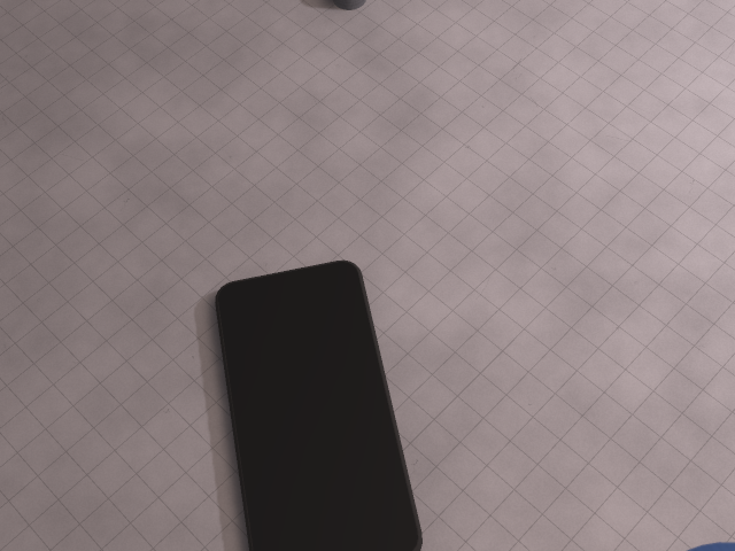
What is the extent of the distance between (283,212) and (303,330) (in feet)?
0.257

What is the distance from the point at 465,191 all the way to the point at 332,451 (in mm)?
167

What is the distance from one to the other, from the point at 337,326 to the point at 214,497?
10.2 centimetres

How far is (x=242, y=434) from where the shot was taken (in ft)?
1.512

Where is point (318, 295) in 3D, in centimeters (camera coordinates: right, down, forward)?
(-2.5, 1.0, 49.7)

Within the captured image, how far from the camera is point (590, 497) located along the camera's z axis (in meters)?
0.446

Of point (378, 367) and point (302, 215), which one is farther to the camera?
point (302, 215)

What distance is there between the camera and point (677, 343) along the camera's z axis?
18.99 inches

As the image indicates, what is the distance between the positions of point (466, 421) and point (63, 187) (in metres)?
0.263

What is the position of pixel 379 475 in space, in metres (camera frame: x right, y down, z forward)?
(0.006, 0.092, 0.447)

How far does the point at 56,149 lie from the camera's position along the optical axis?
564 mm

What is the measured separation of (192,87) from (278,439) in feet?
0.771

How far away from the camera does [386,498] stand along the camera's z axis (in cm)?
44.2

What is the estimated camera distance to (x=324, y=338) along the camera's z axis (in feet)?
1.589

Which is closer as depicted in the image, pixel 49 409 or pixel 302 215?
pixel 49 409

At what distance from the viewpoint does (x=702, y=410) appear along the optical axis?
46.4cm

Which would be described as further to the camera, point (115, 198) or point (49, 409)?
point (115, 198)

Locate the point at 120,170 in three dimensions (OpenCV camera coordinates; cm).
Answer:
(-14.1, -6.0, 55.4)

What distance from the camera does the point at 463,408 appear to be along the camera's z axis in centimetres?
47.1

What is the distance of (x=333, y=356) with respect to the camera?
47.9 cm

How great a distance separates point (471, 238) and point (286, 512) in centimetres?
17.6
